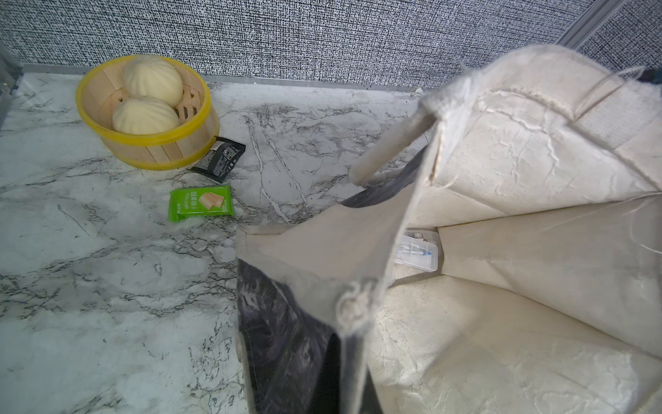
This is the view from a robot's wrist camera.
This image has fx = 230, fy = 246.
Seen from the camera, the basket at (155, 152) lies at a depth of 13.2 in.
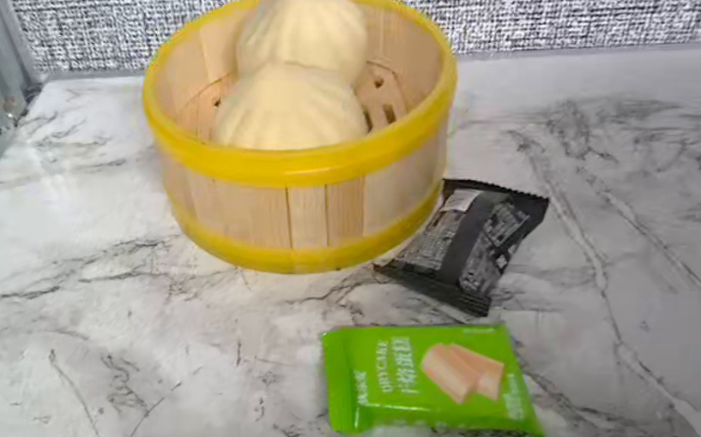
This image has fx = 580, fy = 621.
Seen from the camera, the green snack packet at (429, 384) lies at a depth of 8.7 in.
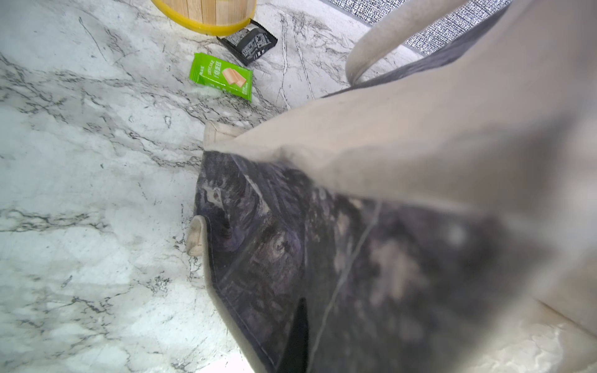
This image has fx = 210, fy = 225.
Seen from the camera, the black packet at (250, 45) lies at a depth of 12.3 in.
